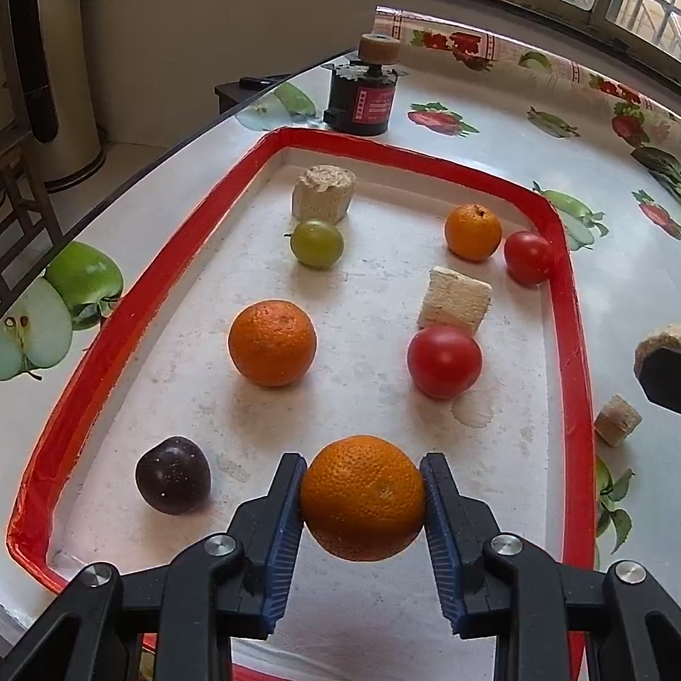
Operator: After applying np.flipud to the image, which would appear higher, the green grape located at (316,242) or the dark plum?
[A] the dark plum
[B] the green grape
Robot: [A]
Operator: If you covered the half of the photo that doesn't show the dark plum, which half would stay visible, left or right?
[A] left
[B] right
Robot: [A]
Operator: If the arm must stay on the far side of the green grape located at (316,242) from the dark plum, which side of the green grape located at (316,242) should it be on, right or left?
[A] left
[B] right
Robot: [B]
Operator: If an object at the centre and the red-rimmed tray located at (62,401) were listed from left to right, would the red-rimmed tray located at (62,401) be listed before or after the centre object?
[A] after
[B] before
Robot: [B]
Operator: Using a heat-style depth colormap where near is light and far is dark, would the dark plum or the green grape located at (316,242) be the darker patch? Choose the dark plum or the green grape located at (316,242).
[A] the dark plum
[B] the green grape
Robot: [B]
